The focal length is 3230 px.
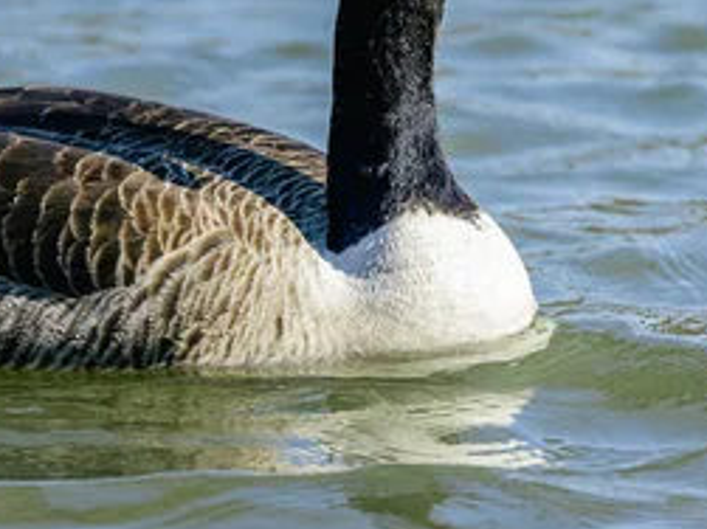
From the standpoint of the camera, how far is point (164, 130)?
10.6 meters

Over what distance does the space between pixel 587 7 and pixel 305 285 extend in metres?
5.40

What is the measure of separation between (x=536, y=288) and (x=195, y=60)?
3.23 metres

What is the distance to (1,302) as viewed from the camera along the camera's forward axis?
33.9 feet

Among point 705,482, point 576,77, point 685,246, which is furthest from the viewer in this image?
point 576,77

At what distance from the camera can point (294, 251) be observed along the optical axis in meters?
10.3

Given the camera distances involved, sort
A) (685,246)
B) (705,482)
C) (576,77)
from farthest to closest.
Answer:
1. (576,77)
2. (685,246)
3. (705,482)

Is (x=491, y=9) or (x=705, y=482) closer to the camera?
(x=705, y=482)

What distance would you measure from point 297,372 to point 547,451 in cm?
95

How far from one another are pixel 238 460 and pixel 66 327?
3.10ft

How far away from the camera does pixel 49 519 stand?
29.8ft

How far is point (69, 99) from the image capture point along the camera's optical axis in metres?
10.8

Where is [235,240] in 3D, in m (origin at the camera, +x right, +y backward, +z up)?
(-0.37, -10.23, 0.08)

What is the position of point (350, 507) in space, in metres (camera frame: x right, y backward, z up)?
(-0.01, -9.25, -0.69)

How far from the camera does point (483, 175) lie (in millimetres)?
12934

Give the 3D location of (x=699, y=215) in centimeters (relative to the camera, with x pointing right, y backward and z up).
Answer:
(132, -1240, 19)

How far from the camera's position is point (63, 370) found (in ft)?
34.0

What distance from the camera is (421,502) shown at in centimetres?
932

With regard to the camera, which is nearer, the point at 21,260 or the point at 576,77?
the point at 21,260

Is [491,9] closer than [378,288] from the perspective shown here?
No

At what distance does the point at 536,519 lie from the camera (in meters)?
9.21

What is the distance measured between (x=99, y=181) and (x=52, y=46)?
4.39 meters

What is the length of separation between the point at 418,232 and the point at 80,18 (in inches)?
195
